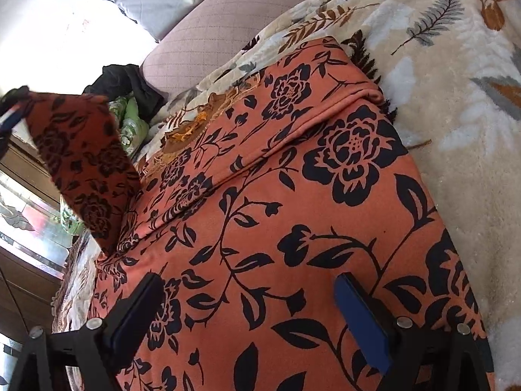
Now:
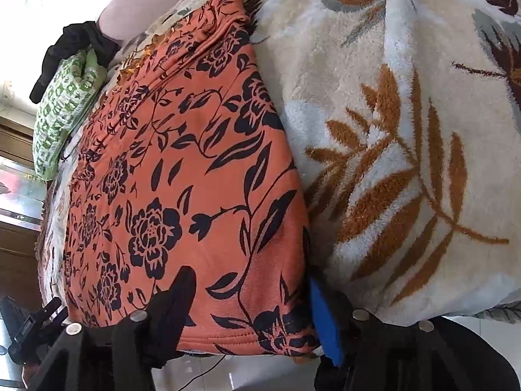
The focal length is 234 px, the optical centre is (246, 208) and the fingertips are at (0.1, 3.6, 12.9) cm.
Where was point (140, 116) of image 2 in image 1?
[200, 229]
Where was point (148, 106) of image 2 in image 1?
[213, 215]
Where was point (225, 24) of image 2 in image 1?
[346, 98]
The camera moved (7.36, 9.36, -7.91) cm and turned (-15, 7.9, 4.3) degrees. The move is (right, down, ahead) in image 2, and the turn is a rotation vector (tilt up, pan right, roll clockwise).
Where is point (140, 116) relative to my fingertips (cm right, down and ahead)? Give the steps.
In image 1: (200, 229)
Lens distortion: too large to triangulate
Depth by eye: about 27.5 cm
Right of the camera: about -14.3 cm
Down from the camera: about -12.4 cm
Offset = (right, down, depth) - fingertips = (-14.3, -12.4, 27.5) - (0.1, 3.6, 12.9) = (-14.4, -16.0, 14.6) cm
Would closing now pinch that exact spot? no
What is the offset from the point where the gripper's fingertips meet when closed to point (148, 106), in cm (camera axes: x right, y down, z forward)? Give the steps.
In image 1: (213, 215)
Lens distortion: too large to triangulate
Depth by eye: about 26.7 cm
Right of the camera: about -12.9 cm
Down from the camera: about -13.4 cm
Offset = (right, down, depth) - fingertips = (-12.9, -13.4, 26.7) - (0.1, 3.6, 12.9) = (-13.0, -17.0, 13.8) cm
Would closing now pinch that exact spot? no
